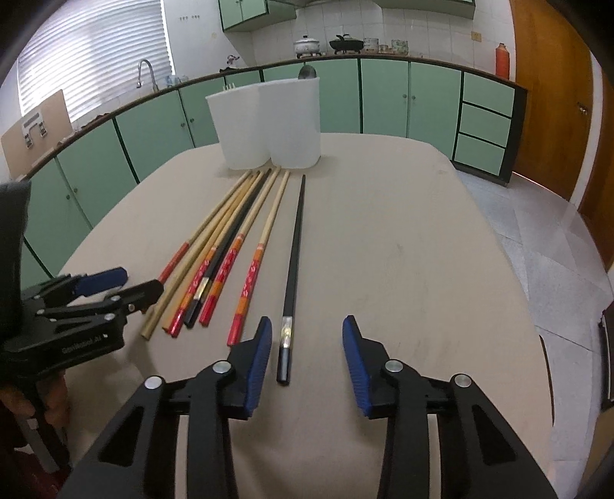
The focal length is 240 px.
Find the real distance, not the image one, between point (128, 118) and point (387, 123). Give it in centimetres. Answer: 175.1
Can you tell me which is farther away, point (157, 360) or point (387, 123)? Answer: point (387, 123)
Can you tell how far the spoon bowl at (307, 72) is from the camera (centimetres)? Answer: 23.4
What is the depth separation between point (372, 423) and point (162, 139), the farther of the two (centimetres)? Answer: 108.8
